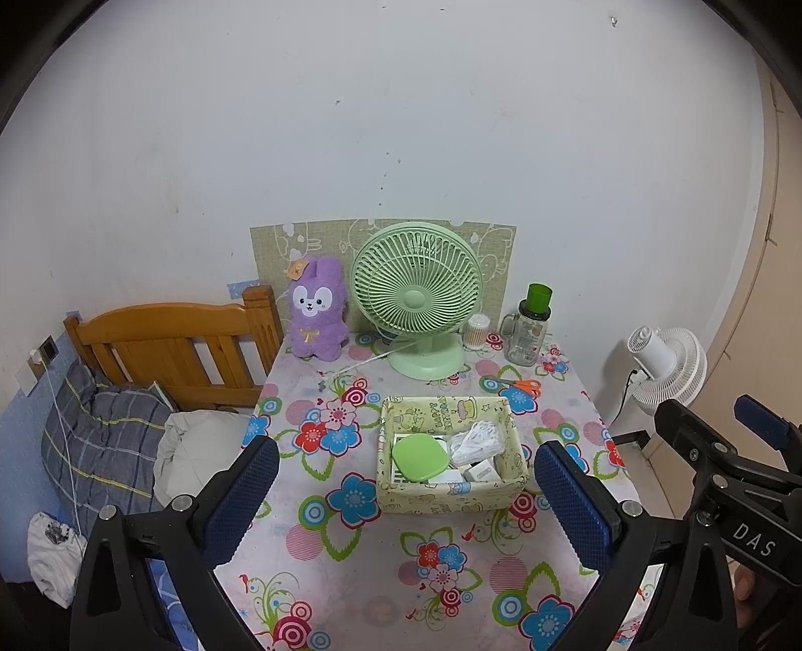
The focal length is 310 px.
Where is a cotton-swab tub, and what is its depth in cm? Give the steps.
Position in the image: (476, 332)
Edge pixels: (470, 349), (481, 313)
Size in the image = √((481 − 470)² + (349 − 313)²) = 38 px
Actual size ≈ 9.0 cm
Distance from the camera = focal length × actual size / size in the image = 310 × 9.0 / 38 = 73.4 cm
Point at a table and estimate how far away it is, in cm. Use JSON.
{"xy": [311, 546], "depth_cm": 35.6}
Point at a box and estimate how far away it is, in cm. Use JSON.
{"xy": [451, 494], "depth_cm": 34.8}
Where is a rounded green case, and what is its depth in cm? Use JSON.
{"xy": [420, 458], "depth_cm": 43.5}
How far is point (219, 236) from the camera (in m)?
0.585
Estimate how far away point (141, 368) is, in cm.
75.4
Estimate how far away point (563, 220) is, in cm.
60.5
